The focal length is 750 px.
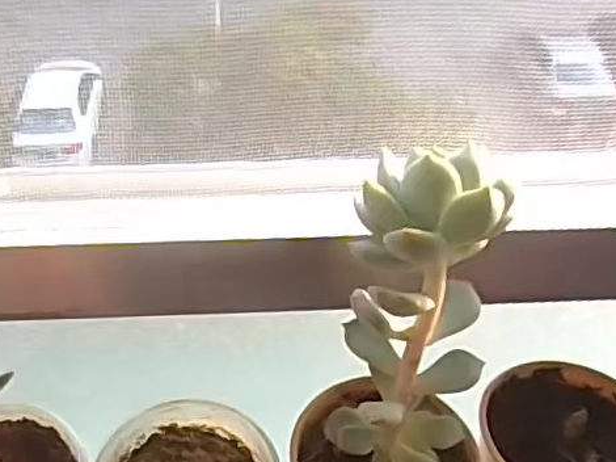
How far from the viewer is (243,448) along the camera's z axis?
302 millimetres

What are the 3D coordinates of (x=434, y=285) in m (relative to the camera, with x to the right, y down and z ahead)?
(0.037, 0.016, 0.223)

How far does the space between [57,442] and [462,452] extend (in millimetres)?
159

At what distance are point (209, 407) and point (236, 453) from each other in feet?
0.071

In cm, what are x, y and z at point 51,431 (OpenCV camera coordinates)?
(-10.3, 8.0, 29.0)

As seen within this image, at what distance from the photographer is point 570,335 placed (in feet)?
1.204

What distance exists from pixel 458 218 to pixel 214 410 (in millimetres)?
150

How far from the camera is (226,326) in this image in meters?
0.342

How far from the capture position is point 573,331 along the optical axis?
36.7cm

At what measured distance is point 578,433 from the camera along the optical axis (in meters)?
0.299

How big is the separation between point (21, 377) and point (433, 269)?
212mm

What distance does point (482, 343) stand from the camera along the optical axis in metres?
0.364

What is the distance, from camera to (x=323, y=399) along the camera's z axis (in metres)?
0.303

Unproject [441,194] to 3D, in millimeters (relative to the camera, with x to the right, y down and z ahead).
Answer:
(34, -9, 200)

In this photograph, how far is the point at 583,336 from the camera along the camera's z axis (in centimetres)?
36.5

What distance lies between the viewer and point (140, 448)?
0.296 m
